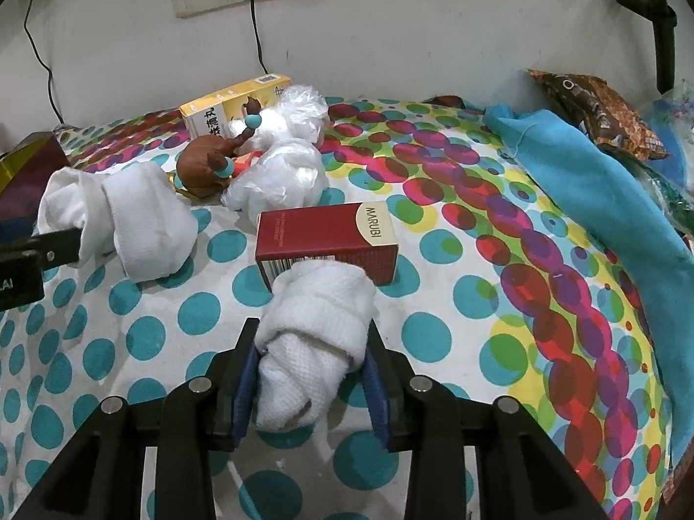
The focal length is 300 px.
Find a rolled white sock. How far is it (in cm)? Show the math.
Pixel: (315, 339)
Endpoints: (258, 335), (364, 359)
Apparent size = sqrt((364 - 258)^2 + (359 - 335)^2) = 109 px
Actual size ≈ 3.4 cm
Depth = focal length * actual size / apparent size = 300 * 3.4 / 109 = 9.4 cm
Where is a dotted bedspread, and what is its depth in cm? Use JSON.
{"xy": [192, 310], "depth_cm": 14.1}
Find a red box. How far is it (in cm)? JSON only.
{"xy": [329, 241], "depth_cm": 12.4}
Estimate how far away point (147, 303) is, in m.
0.145
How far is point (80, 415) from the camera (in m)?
0.102
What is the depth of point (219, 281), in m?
0.151
